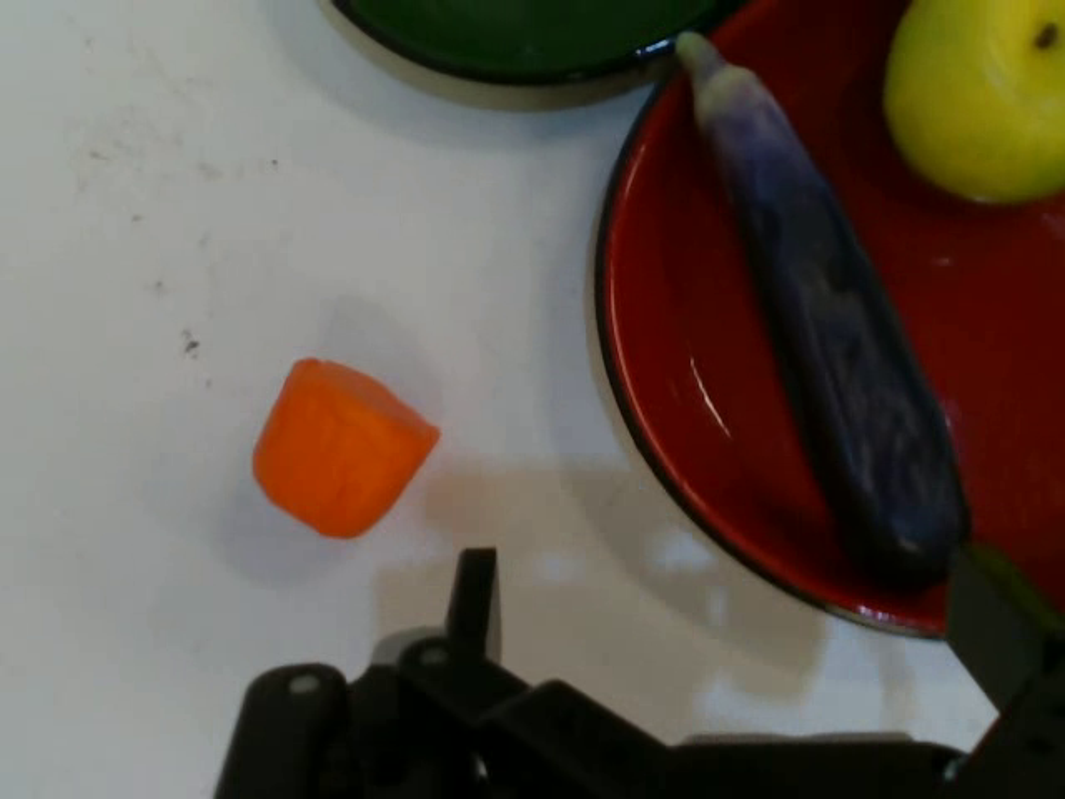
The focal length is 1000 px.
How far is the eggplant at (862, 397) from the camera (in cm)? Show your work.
Physical size ≈ 18.4 cm
Edge pixels: (746, 69), (929, 585)
Size in the image = √((929 - 746)² + (585 - 69)²) = 547 px
Depth = focal length × physical size / size in the image = 1000 × 18.4 / 547 = 33.6 cm
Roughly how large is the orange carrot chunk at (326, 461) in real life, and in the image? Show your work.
Physical size ≈ 6.3 cm
Edge pixels: (291, 515), (380, 382)
Size in the image = √((380 - 291)² + (515 - 382)²) = 160 px
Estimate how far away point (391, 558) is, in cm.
39.8
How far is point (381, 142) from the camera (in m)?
0.423
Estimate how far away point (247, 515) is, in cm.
41.0
